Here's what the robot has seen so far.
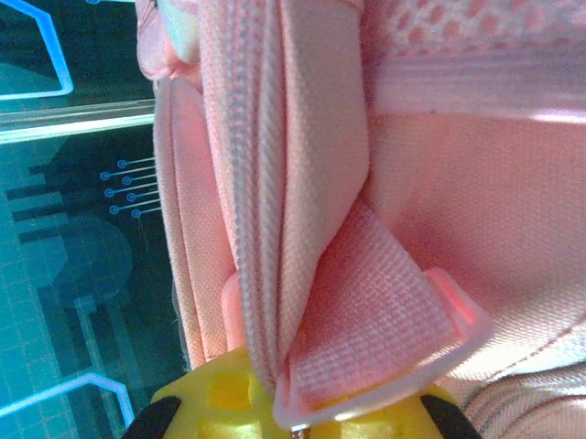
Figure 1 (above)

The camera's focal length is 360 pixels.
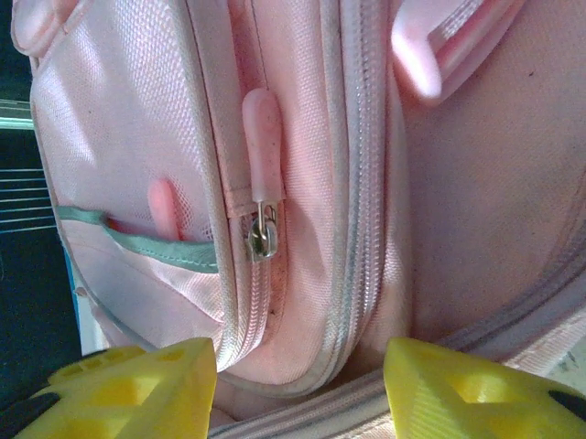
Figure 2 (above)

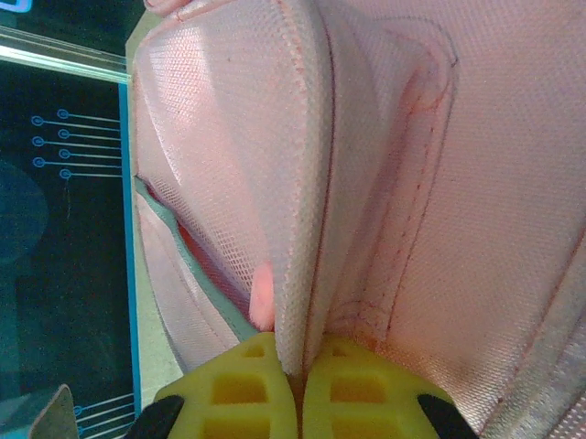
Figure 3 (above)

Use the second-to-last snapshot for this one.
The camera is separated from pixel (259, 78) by 0.108 metres.
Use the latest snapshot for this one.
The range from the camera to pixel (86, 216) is 0.667 metres.
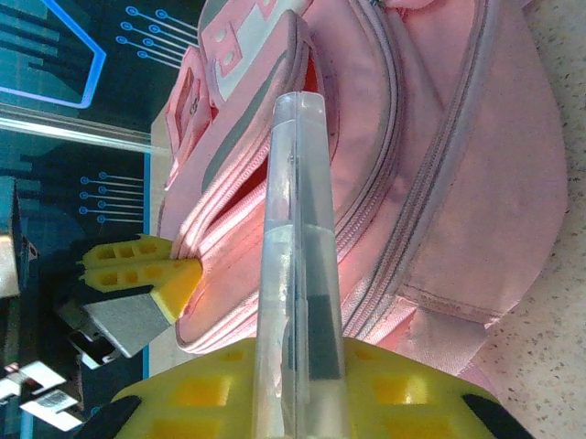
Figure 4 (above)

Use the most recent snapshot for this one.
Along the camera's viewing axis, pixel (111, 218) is 0.869 metres out.
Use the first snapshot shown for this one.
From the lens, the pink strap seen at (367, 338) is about 0.064 metres away.
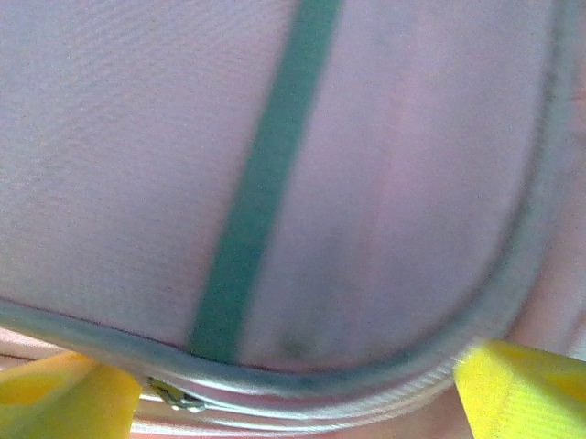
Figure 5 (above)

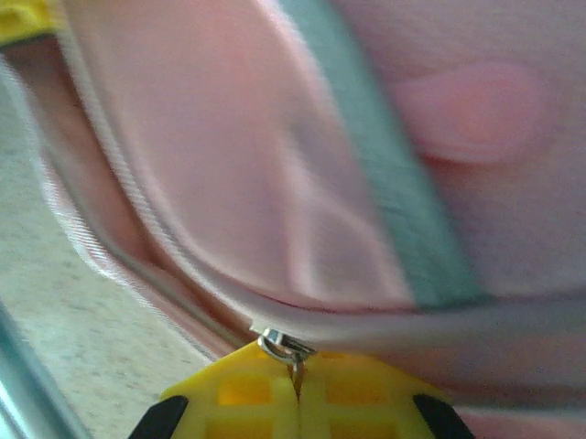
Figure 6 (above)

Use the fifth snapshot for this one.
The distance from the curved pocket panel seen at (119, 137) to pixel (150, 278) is 0.036 metres.
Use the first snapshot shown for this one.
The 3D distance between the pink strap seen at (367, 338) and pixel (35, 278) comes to 0.792 metres.
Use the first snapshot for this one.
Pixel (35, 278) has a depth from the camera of 0.670 metres.
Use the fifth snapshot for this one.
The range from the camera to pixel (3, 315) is 0.077 metres.
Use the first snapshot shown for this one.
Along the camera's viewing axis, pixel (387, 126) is 0.071 metres out.
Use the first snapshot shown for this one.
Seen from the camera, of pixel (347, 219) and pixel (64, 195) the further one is pixel (64, 195).
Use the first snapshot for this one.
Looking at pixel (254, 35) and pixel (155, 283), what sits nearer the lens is pixel (254, 35).
